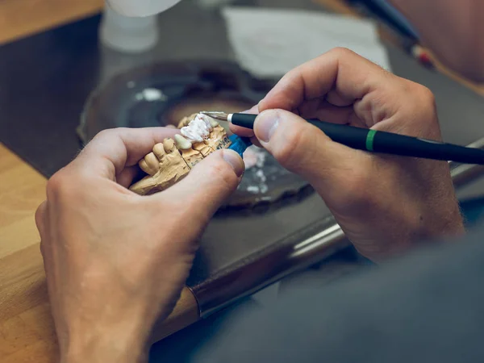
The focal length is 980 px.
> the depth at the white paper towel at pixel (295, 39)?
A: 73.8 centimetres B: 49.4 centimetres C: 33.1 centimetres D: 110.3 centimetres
D
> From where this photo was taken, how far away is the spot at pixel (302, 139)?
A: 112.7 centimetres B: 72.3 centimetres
B
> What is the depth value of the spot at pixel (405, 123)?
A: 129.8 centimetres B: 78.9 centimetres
B
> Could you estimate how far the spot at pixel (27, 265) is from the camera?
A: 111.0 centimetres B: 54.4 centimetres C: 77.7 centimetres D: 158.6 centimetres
C
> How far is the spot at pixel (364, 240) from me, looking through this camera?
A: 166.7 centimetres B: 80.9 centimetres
B
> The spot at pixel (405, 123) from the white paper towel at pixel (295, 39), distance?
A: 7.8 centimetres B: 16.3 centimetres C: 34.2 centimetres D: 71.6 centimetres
C
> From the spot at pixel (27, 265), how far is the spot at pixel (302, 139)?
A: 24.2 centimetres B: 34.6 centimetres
A
